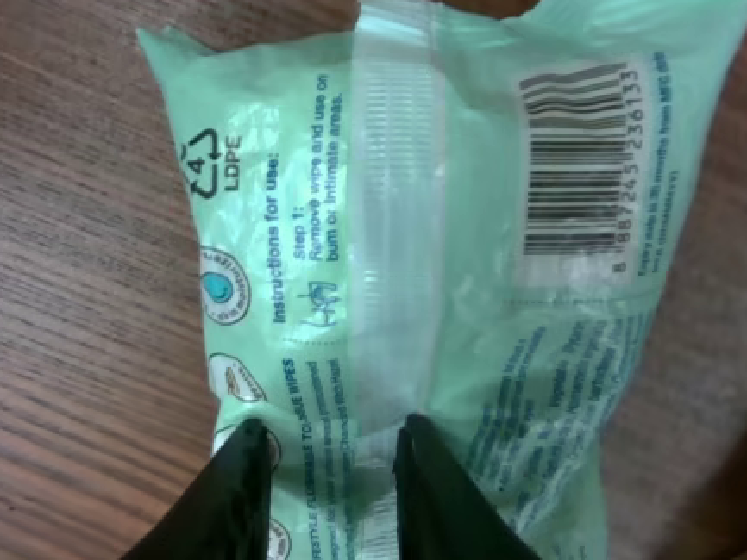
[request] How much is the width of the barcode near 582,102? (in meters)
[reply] 0.016 meters
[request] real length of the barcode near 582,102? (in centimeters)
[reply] 2.9 centimeters
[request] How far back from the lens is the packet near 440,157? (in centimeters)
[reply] 7.5 centimeters
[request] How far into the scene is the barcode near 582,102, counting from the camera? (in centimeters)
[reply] 7.5 centimeters
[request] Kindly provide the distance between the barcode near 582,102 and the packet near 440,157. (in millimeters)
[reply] 21 millimeters
